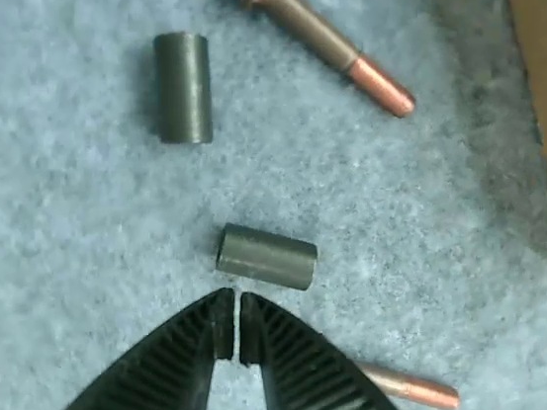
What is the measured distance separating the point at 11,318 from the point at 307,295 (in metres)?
0.109

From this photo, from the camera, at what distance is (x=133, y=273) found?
0.536 ft

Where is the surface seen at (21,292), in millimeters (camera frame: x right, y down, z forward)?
(-91, 32, 160)

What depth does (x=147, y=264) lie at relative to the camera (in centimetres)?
16.3

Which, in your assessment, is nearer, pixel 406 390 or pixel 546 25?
pixel 546 25

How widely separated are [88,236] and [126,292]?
0.97 inches

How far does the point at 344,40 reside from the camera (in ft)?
0.499

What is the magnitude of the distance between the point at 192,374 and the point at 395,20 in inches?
5.35

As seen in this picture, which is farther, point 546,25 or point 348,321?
point 348,321

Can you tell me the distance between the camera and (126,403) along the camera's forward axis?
0.268ft

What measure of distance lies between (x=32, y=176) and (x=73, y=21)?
2.13 inches

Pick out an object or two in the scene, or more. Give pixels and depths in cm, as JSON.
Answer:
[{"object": "sleeve", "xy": [266, 259], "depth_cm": 15.2}]

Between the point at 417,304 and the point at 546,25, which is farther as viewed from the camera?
the point at 417,304

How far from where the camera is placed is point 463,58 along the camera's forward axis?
166 millimetres

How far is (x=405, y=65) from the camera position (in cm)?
16.4

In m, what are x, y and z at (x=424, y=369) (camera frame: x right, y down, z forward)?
(0.062, 0.068, 0.183)

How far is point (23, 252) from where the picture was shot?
0.158 metres

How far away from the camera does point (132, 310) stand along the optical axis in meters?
0.165
